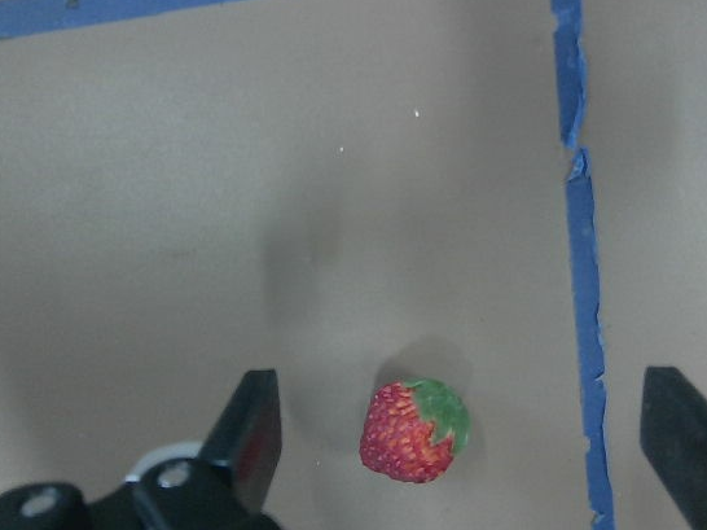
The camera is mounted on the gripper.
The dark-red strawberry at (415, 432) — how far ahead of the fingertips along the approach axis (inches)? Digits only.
0.8
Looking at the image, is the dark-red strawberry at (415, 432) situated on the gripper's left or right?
left
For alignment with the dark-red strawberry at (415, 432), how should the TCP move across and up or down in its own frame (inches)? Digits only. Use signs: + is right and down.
(-0.5, 1.0)
